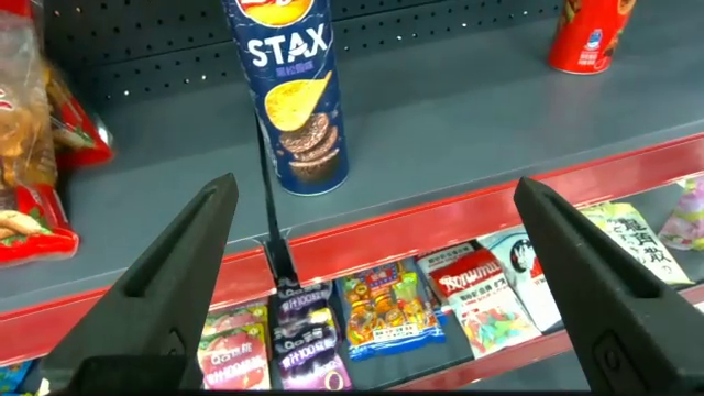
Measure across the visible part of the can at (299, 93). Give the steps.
Physical size ≈ 6.1 cm
Edge pixels: (253, 99), (339, 89)
Apparent size = sqrt((339 - 253)^2 + (99 - 89)^2) = 87 px
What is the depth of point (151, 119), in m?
0.431
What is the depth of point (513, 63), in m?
0.447
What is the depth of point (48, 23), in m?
0.411
